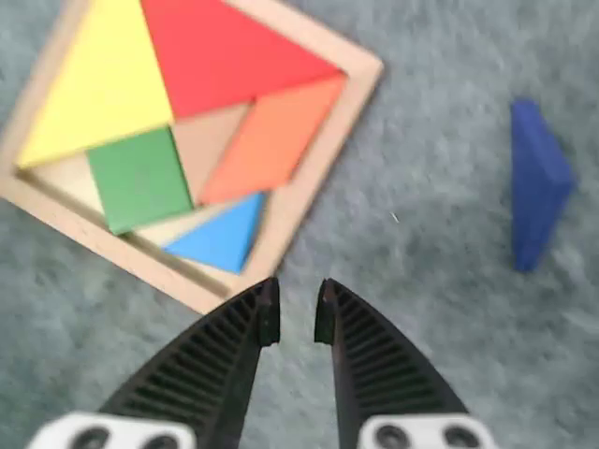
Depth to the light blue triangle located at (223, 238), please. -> 172 mm.
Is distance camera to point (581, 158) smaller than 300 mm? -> Yes.
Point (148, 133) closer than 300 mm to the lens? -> Yes.
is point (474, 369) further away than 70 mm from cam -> Yes.
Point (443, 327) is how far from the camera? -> 174 mm.
